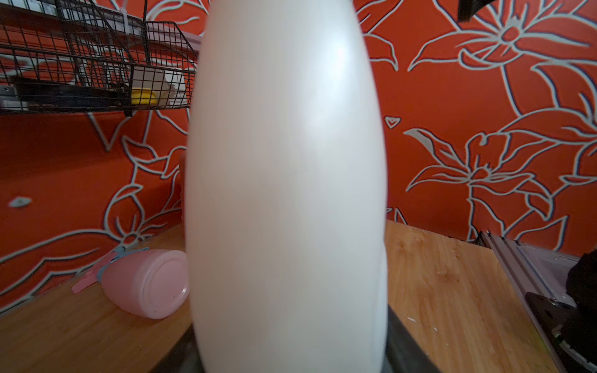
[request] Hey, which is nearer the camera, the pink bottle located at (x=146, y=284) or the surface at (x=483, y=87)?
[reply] The pink bottle located at (x=146, y=284) sits closer.
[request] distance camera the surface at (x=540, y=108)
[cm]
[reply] About 45.8 cm.
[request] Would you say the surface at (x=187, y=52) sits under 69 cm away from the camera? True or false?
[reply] true
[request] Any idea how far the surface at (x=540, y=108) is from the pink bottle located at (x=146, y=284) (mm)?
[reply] They're about 798 mm apart.
